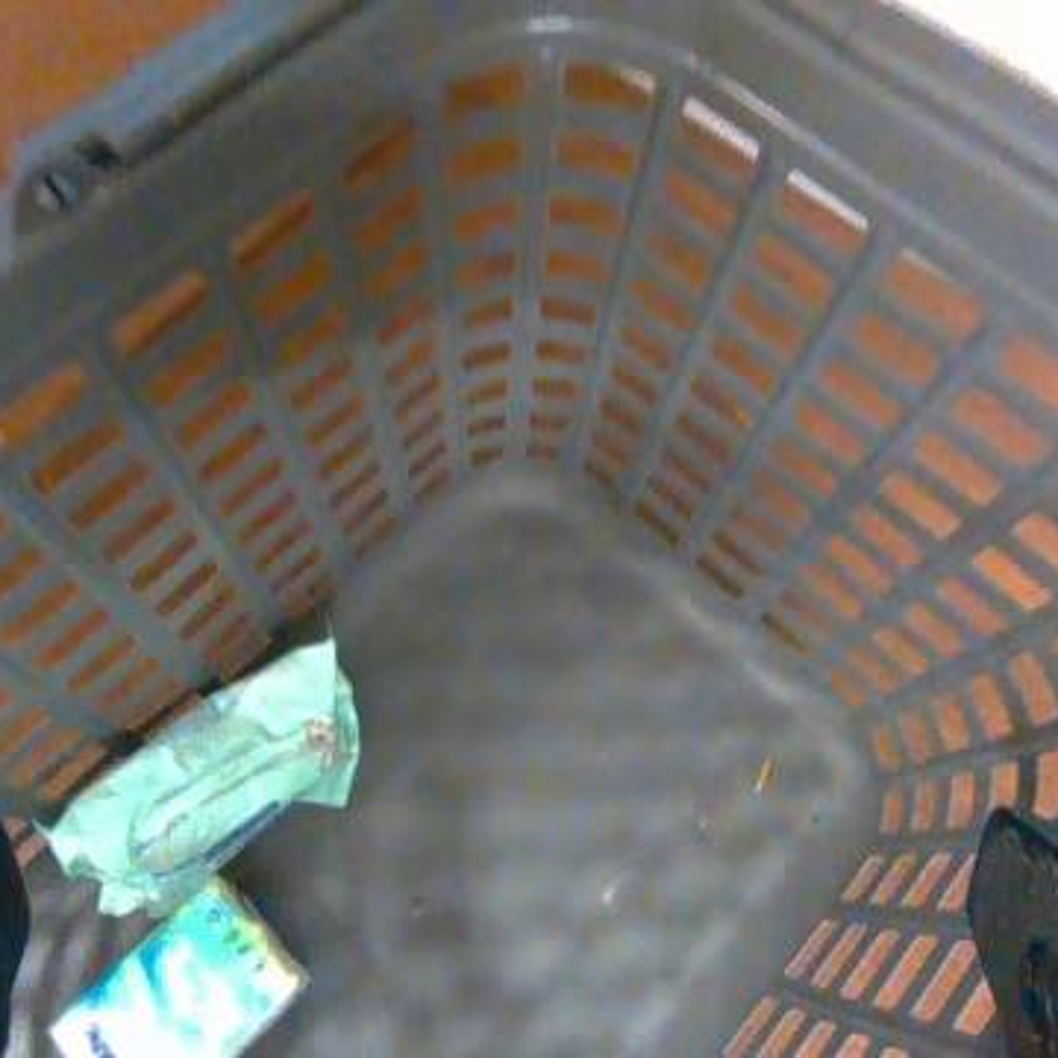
I'm wondering whether the green packet at (257, 753) is less wide than 3 in. Answer: Yes.
From this vantage point, how far off is the grey crate? Answer: About 11.4 in.
What's the span of the green packet at (257, 753) along its longest direction? Answer: About 4.4 in.
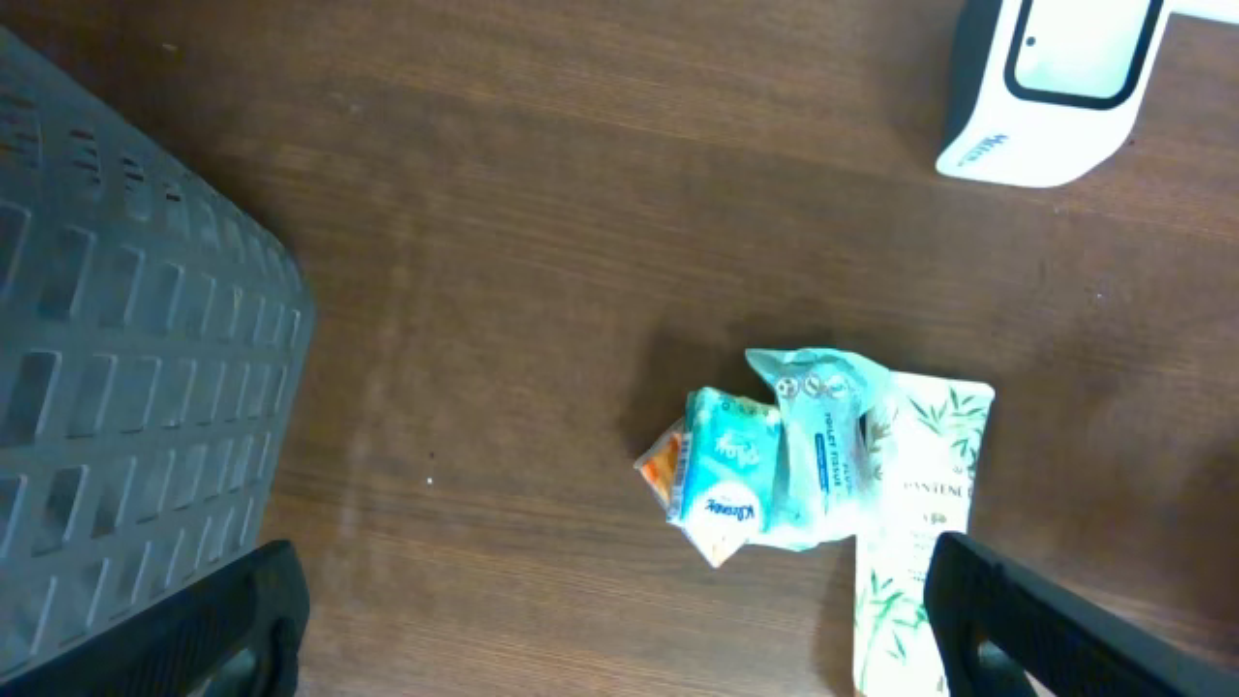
I'm wondering whether the packet at (732, 426) is less wide than 5 in. Answer: Yes.
From this vantage point, how far off is the grey crate? Answer: About 9.0 in.
What's the span of the packet at (732, 426) along its longest direction? Answer: About 3.8 in.
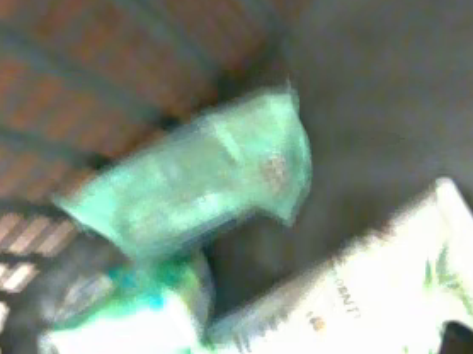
From this vantage point, how far off is the Pantene tube at (347, 327)? Answer: About 10.2 in.
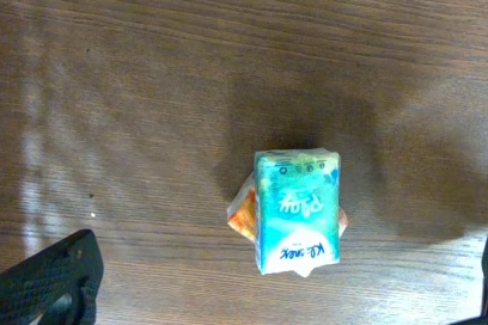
From this vantage point, how far off is the teal packet at (296, 172)? Answer: About 9.3 in.
